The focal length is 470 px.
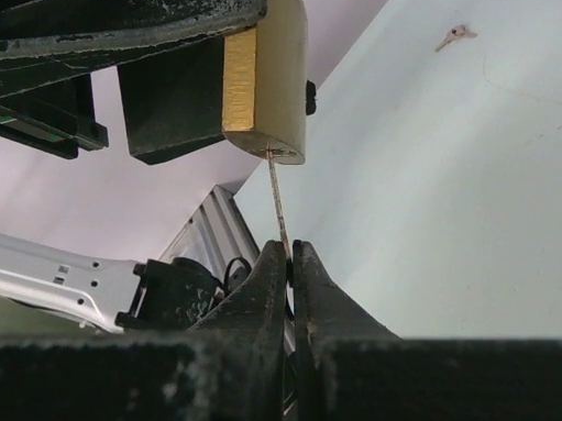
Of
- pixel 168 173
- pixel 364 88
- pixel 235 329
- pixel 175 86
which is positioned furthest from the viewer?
pixel 168 173

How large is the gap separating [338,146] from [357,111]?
0.164ft

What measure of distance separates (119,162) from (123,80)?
0.536 meters

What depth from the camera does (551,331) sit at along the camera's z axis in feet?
1.004

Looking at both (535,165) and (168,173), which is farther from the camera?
(168,173)

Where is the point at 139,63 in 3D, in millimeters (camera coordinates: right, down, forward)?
(-59, -61, 195)

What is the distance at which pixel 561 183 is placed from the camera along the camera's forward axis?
1.126 ft

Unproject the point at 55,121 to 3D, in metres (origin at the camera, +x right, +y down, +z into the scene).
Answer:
(-0.076, -0.030, 0.159)

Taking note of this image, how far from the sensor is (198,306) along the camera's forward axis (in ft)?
1.464

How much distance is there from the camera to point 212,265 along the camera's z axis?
2.163ft

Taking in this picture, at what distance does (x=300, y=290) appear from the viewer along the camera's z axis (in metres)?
0.101

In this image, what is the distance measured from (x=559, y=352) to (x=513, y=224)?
360mm

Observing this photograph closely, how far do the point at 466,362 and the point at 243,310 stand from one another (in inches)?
2.38

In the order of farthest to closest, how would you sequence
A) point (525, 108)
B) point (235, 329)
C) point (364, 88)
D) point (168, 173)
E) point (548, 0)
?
point (168, 173) → point (364, 88) → point (548, 0) → point (525, 108) → point (235, 329)

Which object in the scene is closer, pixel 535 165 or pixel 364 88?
pixel 535 165

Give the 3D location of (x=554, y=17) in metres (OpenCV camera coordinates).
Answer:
(0.247, -0.175, 0.412)

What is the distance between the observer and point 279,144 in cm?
13.7

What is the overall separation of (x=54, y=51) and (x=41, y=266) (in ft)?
1.189

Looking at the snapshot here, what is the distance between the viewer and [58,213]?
0.722 meters

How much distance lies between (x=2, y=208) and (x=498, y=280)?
0.668 metres

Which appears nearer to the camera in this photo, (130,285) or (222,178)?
(130,285)

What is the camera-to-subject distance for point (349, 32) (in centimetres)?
69.3

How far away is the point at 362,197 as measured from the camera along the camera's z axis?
50.1 cm
